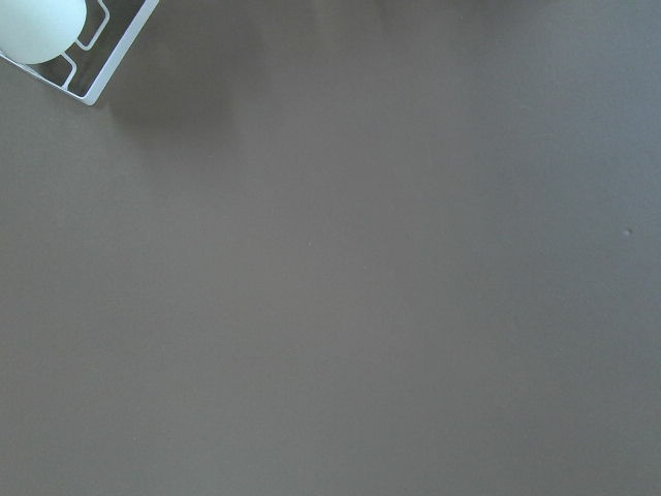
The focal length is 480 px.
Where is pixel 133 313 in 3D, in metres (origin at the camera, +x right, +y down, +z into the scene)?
(-0.175, 0.056, 0.427)

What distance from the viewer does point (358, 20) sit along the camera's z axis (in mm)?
465

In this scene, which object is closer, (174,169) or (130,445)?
(130,445)

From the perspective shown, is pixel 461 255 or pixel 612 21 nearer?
pixel 461 255

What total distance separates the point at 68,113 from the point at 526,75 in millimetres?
437

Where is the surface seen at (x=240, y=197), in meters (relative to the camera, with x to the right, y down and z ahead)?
(-0.083, -0.048, 0.440)

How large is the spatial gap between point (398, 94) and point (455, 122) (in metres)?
0.060

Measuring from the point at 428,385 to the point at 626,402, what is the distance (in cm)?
15.9

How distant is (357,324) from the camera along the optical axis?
1.356 feet

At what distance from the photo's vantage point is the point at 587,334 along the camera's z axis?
0.399 m

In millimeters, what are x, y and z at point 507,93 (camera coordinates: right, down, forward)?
(162, -144, 441)

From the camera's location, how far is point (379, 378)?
1.326 ft

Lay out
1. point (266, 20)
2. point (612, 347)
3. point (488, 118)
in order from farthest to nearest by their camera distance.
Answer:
point (266, 20) > point (488, 118) > point (612, 347)

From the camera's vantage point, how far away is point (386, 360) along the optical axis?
1.333 ft

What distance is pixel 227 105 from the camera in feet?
1.500

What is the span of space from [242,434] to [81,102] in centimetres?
34.9

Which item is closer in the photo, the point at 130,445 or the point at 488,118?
the point at 130,445

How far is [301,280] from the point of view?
0.423 m

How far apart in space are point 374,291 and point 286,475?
168 millimetres

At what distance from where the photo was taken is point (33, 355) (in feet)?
1.399

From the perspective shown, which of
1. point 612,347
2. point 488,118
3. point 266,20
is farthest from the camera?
point 266,20

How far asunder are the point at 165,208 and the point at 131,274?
2.64 inches

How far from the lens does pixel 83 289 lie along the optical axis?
434 mm
